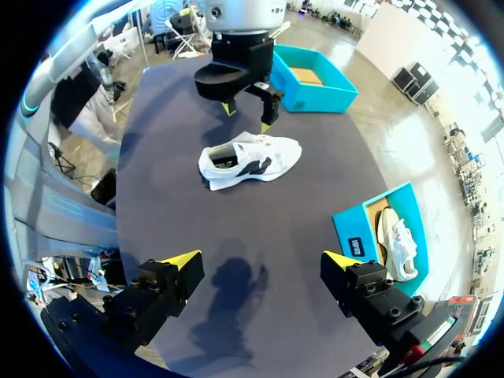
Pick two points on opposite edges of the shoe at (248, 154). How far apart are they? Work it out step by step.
Actual size ≈ 12.2 cm
Edges: (245, 131), (253, 178)
Size in the image = √((253 − 245)² + (178 − 131)²) = 48 px
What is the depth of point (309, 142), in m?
0.542
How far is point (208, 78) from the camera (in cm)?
16.0
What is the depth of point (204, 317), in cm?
32.4
